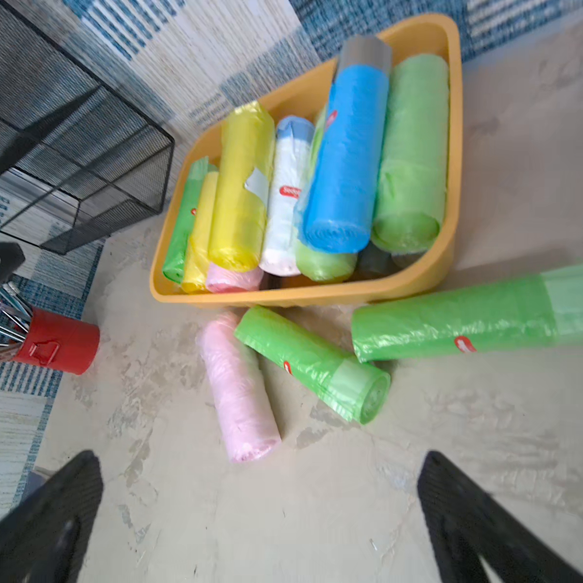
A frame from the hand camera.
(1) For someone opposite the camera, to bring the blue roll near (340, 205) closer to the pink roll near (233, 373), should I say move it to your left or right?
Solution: right
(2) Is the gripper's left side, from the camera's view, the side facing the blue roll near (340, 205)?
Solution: no
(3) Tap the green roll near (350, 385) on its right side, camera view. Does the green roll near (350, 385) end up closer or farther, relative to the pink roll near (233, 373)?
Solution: closer
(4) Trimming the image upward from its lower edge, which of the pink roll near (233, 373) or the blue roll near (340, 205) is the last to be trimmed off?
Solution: the blue roll
